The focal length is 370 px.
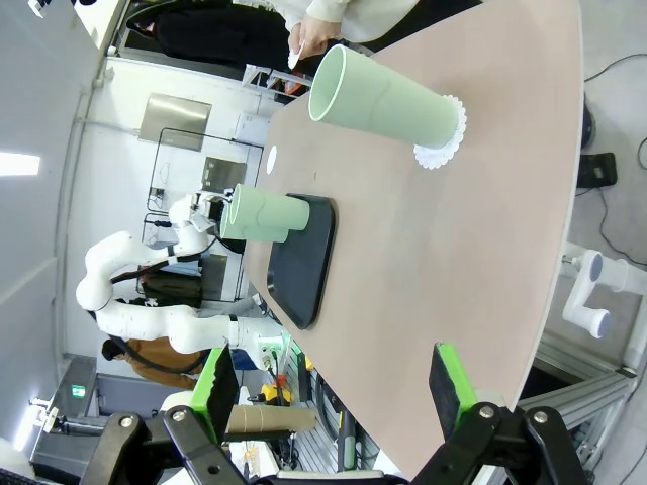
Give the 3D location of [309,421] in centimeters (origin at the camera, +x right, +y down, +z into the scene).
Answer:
(-4.1, 46.2, 94.3)

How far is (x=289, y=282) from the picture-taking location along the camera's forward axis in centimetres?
82.9

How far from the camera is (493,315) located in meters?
0.321

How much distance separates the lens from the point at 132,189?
4.013 metres

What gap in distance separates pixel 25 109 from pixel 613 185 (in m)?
3.730

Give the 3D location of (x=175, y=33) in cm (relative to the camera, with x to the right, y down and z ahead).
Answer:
(-99.6, -147.1, 199.7)

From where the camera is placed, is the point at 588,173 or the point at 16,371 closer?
the point at 588,173

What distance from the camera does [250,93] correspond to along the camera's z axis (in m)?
4.302

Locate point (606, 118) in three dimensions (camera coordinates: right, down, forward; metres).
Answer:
(0.933, -0.451, 0.901)

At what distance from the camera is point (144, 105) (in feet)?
12.675

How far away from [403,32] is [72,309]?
4905 mm

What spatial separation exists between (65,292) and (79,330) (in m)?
0.556

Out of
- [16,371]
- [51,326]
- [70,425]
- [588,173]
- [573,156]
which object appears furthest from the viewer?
[51,326]

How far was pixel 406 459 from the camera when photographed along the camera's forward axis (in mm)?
390

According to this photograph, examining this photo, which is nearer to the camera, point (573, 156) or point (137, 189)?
point (573, 156)

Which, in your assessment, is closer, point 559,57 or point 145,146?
point 559,57

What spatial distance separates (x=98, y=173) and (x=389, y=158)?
14.536ft

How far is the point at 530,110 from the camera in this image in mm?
301

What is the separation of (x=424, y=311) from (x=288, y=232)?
52.2 cm

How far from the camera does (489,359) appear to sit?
316 millimetres

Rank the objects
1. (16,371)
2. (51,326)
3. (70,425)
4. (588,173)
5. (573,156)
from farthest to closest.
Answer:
(51,326) > (16,371) > (588,173) > (70,425) > (573,156)

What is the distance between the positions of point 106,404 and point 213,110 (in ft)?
14.131

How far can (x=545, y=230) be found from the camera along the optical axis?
279mm
